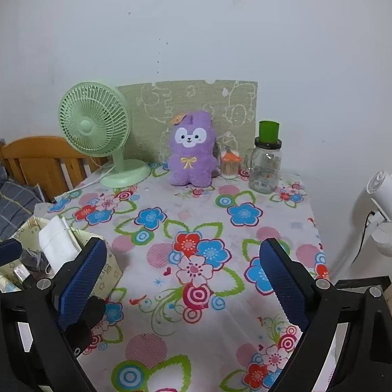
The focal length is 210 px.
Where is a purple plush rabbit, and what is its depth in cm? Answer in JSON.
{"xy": [192, 151], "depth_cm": 56.9}
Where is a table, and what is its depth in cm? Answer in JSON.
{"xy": [218, 290], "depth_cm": 30.8}
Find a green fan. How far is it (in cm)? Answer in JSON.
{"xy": [94, 130], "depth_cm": 48.8}
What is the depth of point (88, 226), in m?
0.468
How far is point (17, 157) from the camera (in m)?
0.961
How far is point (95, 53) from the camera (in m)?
0.598
